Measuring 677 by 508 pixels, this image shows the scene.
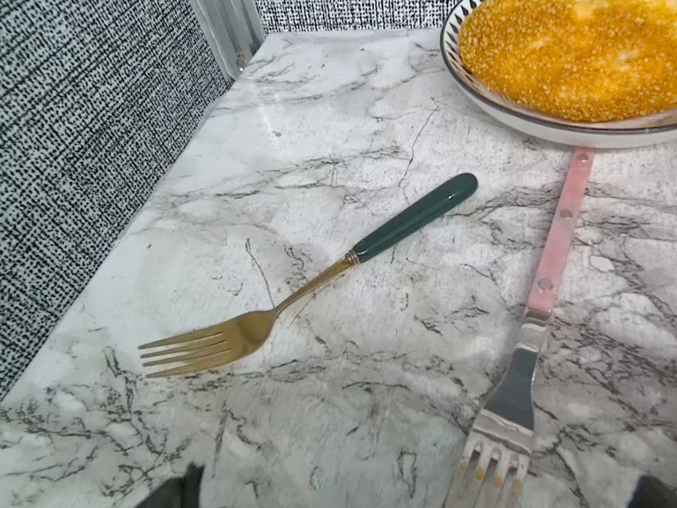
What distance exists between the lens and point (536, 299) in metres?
0.19

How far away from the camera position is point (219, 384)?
0.709 ft

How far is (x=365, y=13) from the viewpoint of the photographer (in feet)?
1.39

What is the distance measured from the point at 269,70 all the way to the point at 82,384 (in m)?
0.26

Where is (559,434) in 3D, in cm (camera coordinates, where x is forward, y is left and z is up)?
(16.6, -8.7, -6.6)

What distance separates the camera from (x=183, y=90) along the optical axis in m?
0.42

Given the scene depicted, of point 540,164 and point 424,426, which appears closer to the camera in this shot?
point 424,426

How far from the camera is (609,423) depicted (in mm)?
162

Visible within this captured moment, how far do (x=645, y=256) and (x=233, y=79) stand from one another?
1.330 ft

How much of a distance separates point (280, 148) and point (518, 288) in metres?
0.19

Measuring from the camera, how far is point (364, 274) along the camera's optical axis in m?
0.23

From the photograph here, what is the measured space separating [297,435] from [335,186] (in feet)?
0.46

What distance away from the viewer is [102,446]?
0.21 metres

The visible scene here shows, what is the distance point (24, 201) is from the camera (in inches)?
12.42

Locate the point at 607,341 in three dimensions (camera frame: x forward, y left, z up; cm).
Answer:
(18.1, -11.8, -3.6)

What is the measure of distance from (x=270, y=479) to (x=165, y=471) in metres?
0.05

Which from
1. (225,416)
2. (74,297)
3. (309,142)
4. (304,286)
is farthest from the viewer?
(74,297)

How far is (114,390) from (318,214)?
0.429ft

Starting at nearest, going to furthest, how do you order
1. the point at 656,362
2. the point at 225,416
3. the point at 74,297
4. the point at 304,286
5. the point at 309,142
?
the point at 656,362 < the point at 225,416 < the point at 304,286 < the point at 309,142 < the point at 74,297

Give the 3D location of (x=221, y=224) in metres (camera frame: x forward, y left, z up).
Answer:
(0.282, 0.068, 0.017)

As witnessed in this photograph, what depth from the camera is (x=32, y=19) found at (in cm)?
31.1

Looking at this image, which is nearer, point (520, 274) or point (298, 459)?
point (298, 459)

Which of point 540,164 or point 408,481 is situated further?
point 540,164
